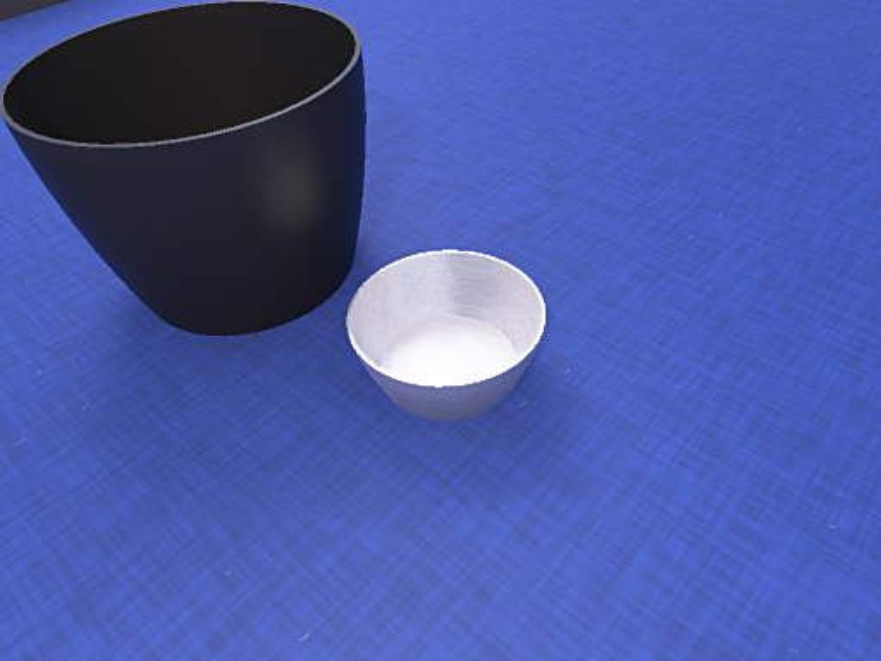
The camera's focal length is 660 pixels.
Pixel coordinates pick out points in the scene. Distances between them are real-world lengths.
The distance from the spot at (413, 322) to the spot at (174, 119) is 190 millimetres.
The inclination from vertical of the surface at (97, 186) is 4 degrees.
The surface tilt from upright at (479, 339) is 90 degrees.
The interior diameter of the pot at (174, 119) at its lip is 154 millimetres.
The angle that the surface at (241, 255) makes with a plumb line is 10 degrees.
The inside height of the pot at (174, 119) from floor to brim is 112 millimetres.
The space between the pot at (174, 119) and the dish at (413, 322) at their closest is 29 millimetres.
